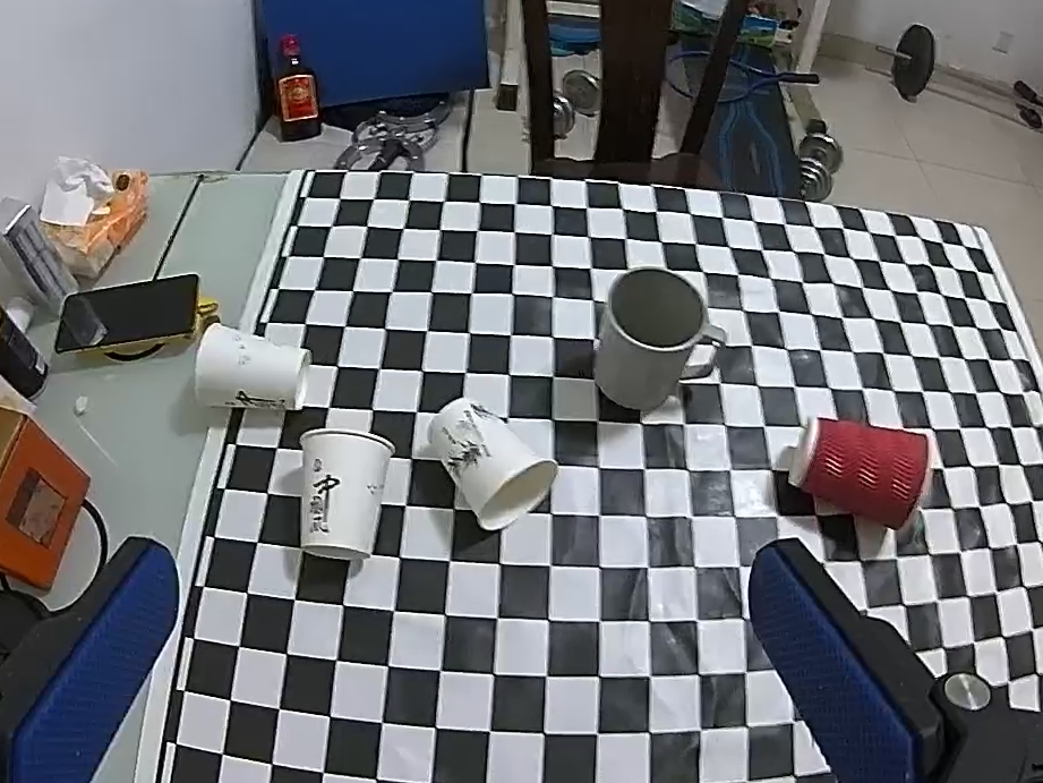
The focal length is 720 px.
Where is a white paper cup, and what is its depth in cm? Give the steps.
Position in the image: (344, 492)
Opposite edges: (332, 556), (349, 430)
Apparent size = √((349 − 332)² + (556 − 430)²) = 127 px
Real size ≈ 12.0 cm
Depth = focal length × real size / apparent size = 720 × 12.0 / 127 = 68.0 cm
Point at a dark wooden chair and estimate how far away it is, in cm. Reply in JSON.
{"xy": [637, 25], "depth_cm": 122.4}
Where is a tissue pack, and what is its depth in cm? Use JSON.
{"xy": [99, 212], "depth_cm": 82.3}
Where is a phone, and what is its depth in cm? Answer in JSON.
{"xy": [127, 314], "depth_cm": 79.6}
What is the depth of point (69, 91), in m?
0.803
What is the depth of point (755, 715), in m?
0.532
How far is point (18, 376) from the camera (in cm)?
69.8
